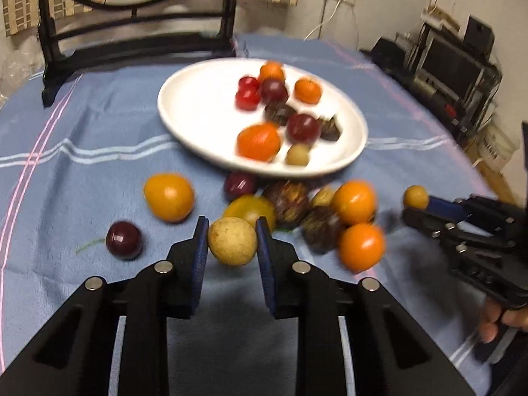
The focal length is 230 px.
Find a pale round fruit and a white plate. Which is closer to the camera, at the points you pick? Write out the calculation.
Pale round fruit: at (232, 238), depth ≈ 10.6 cm
White plate: at (195, 101), depth ≈ 28.8 cm
Comparison: 10.6 < 28.8
Closer to the camera: pale round fruit
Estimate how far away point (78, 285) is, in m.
0.123
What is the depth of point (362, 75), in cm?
47.1
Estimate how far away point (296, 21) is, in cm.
98.5
